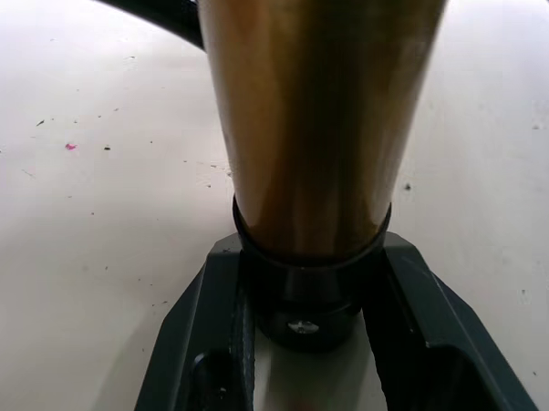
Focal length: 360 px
The depth of the point at <316, 80> is 4 centimetres.
The estimated depth of the point at <463, 262> from the camera is 11 centimetres.
The real-world distance between the point at <233, 263> and the point at <316, 80> is approximately 4 centimetres.
In this photo, of the point at <315, 297> and the point at <336, 349>, the more distant one is the point at <336, 349>.
Looking at the point at <106, 148> and the point at <233, 263>, the one further back is the point at <106, 148>.
In camera coordinates, the point at <499, 227> has a depth of 12 centimetres.
